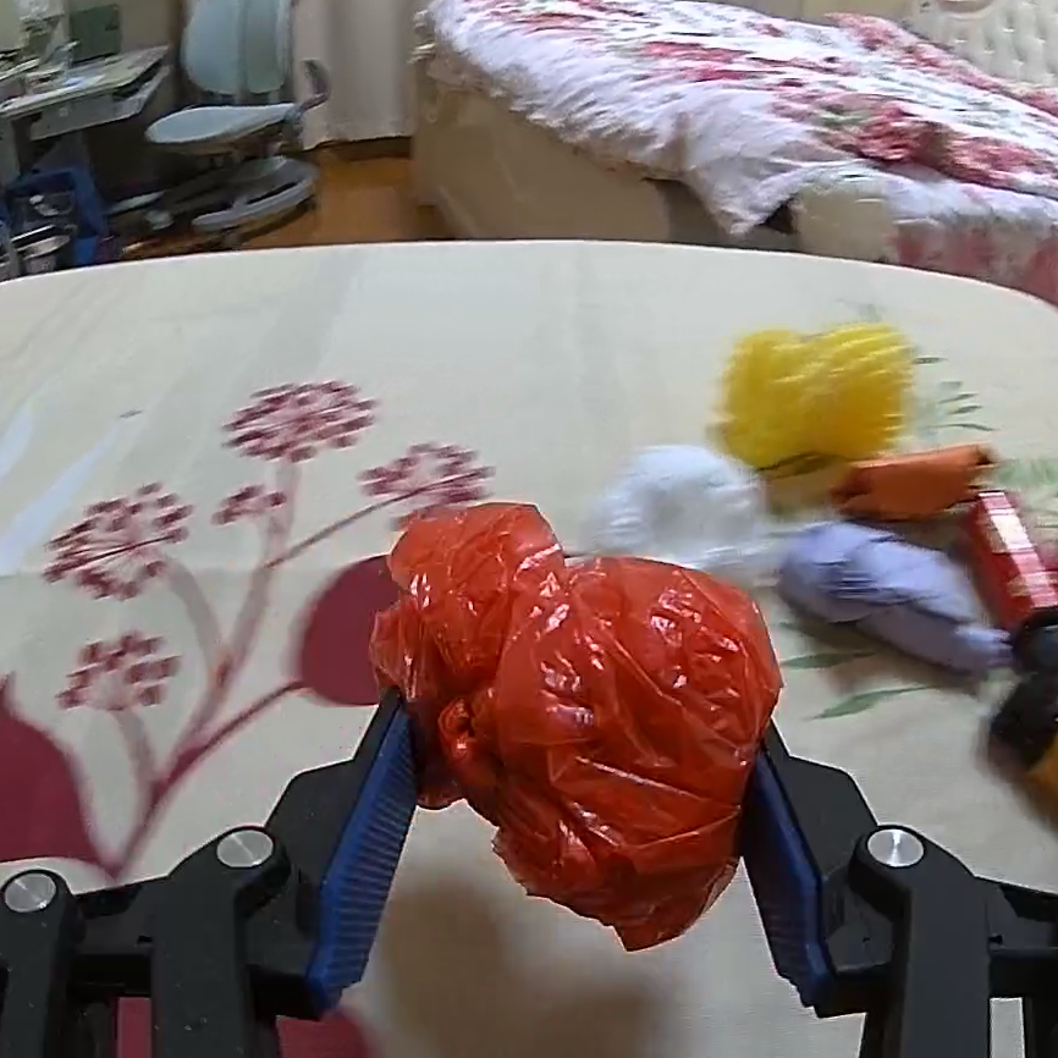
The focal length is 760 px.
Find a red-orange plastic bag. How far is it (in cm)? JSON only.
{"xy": [598, 703], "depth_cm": 9.5}
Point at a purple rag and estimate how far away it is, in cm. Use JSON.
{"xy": [910, 598], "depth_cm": 19.3}
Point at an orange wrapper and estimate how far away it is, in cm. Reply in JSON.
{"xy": [916, 483], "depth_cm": 22.7}
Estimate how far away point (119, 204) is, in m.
2.101
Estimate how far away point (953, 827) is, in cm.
16.1
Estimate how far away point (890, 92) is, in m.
1.039
